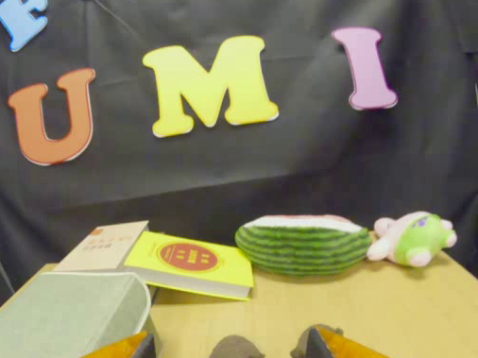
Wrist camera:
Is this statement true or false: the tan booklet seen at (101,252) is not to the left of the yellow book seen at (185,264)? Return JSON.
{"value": "false"}
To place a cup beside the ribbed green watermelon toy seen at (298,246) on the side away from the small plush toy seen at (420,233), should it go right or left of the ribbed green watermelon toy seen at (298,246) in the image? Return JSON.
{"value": "left"}
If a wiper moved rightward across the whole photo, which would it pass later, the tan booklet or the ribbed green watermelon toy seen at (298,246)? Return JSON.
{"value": "the ribbed green watermelon toy"}
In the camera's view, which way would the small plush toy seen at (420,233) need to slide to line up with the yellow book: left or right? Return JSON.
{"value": "left"}
